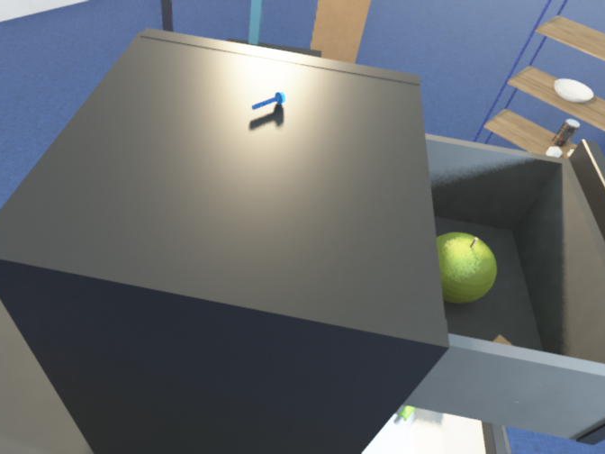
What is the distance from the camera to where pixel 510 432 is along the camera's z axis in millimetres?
1603

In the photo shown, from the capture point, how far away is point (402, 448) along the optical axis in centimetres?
58.0

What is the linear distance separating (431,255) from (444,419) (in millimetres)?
416

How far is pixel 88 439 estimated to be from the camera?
17.04 inches

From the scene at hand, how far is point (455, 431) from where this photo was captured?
56.5cm

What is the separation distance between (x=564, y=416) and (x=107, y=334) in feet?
0.994

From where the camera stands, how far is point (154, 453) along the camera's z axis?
43.7 centimetres

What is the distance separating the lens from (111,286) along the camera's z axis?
0.228m

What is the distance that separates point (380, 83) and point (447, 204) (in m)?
0.146

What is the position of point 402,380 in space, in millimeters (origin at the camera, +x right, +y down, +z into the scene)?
(55, 85, 262)

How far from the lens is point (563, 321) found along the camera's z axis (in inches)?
14.76

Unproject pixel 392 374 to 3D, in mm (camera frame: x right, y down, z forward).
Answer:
(49, 81, 258)

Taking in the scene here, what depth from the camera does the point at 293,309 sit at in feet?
0.757

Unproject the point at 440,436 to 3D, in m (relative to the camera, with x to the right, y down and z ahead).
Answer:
(0.173, 0.263, 0.598)

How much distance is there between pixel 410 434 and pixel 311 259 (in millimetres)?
436

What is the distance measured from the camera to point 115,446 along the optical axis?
0.438 meters

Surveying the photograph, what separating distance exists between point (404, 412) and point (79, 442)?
401mm

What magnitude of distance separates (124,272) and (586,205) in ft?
1.155
